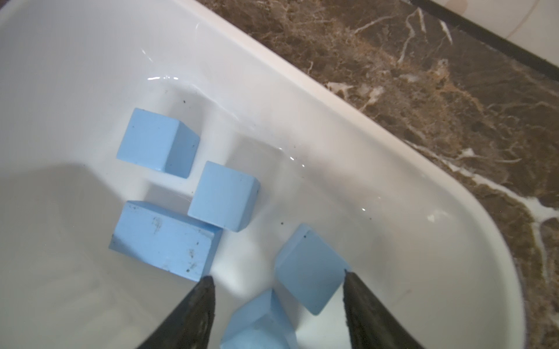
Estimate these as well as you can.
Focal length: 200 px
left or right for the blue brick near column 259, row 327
Left
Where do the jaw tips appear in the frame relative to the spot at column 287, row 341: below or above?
Above
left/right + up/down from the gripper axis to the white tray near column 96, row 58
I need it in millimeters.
122 millimeters to the left and 93 millimeters up
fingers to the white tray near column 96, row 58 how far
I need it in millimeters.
174 millimeters
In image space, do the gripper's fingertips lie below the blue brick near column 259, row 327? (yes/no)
No
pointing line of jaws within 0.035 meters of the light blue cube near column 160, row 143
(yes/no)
No
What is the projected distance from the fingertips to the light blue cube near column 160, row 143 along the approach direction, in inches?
1.8 inches
